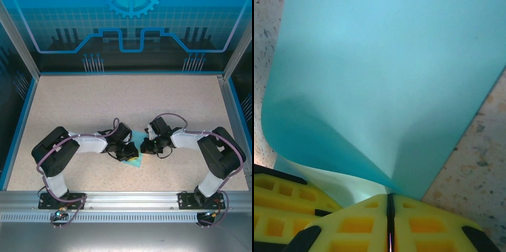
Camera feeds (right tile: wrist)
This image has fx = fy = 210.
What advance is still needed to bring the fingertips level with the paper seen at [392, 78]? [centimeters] approx. 0.8 centimeters
